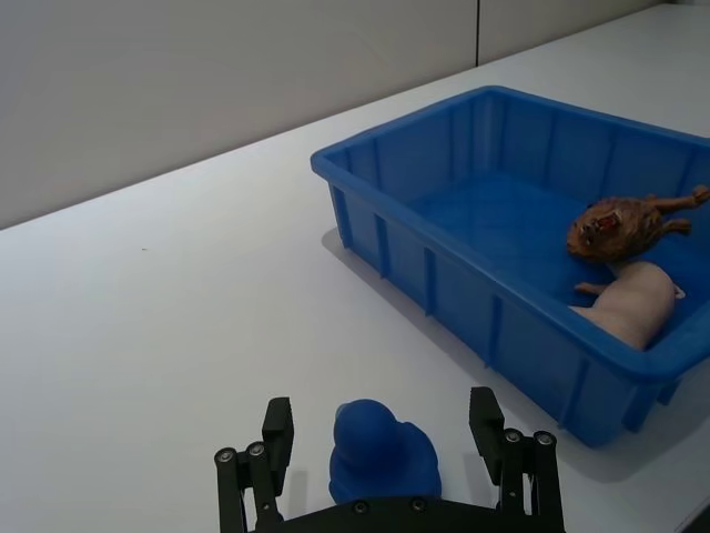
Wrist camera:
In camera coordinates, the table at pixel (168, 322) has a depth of 28.1 cm.
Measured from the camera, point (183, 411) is 22.8 cm away.
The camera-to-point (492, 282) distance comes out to 17.8 cm.
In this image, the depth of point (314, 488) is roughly 19.3 cm.
